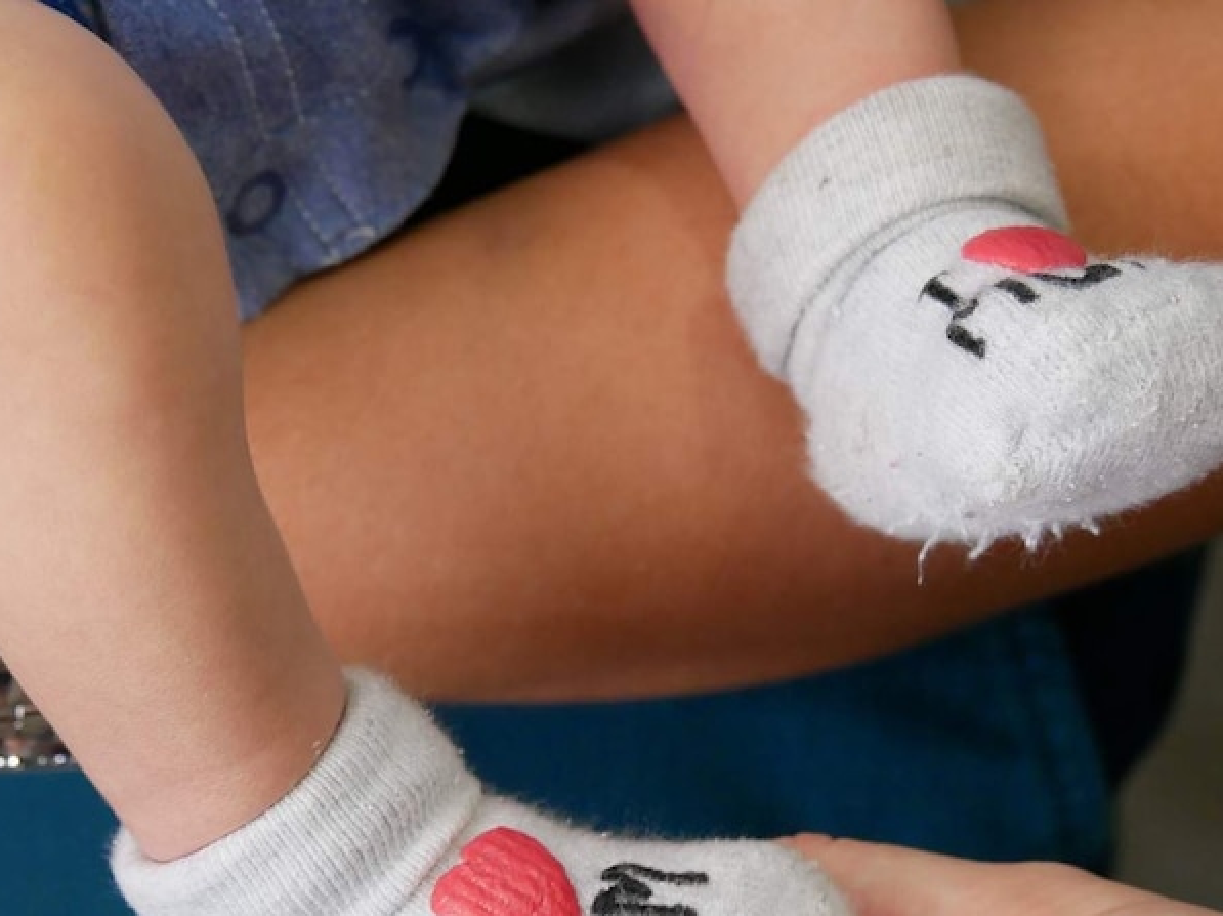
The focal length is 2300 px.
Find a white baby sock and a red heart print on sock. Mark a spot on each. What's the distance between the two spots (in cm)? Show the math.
White baby sock: at (986, 326), depth ~ 34.3 cm
Red heart print on sock: at (507, 888), depth ~ 34.3 cm
Difference across the image ~ 11.0 cm
Depth difference = 34.3 - 34.3 = 0.0 cm
Straight-line distance = sqrt(difference across the image**2 + depth difference**2) = sqrt(11.0**2 + 0.0**2) = 11.0 cm
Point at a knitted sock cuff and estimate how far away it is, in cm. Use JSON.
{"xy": [312, 851], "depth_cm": 33.9}
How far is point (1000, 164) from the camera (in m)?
0.37
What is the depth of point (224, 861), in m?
0.34
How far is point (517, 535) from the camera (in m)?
0.40
